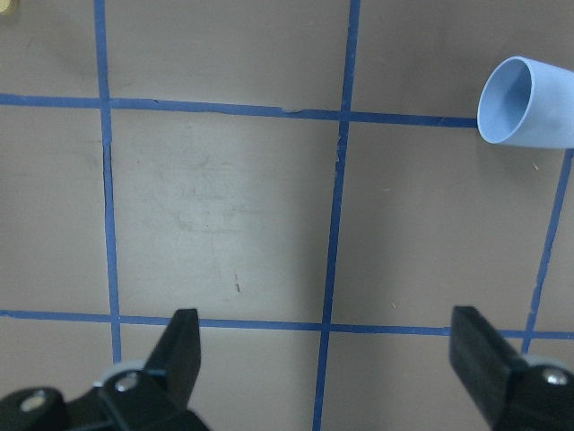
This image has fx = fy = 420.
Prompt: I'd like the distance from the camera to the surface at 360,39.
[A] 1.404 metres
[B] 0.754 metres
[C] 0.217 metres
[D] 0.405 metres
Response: [D]

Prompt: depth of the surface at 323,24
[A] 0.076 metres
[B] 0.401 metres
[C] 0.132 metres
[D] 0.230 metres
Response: [B]

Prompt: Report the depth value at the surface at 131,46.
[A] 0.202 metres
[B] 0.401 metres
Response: [B]

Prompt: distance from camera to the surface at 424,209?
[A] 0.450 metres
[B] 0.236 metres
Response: [A]

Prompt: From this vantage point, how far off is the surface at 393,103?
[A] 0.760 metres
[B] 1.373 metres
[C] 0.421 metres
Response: [C]

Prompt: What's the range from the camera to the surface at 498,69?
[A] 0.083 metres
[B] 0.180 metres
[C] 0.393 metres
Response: [C]

